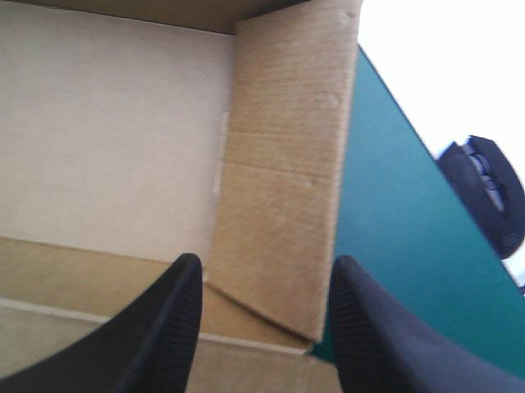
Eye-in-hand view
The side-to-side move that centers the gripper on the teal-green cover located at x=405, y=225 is ten centimetres right.
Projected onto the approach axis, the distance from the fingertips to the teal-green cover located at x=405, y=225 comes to sixteen centimetres.
